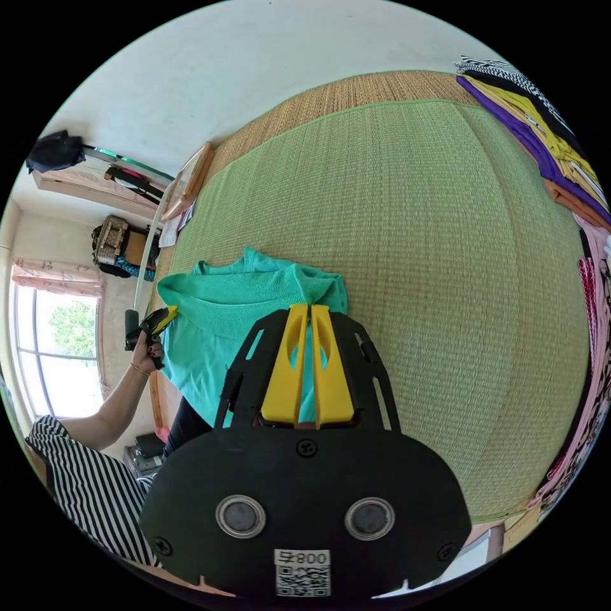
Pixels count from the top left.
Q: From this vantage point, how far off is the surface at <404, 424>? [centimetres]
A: roughly 18.9 cm
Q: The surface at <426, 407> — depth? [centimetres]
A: roughly 18.1 cm
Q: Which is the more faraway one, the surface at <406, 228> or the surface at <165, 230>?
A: the surface at <165, 230>
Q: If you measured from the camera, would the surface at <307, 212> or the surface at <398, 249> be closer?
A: the surface at <398, 249>
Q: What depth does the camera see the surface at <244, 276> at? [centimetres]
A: roughly 34.8 cm
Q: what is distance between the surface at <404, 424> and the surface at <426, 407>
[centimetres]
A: roughly 3.8 cm
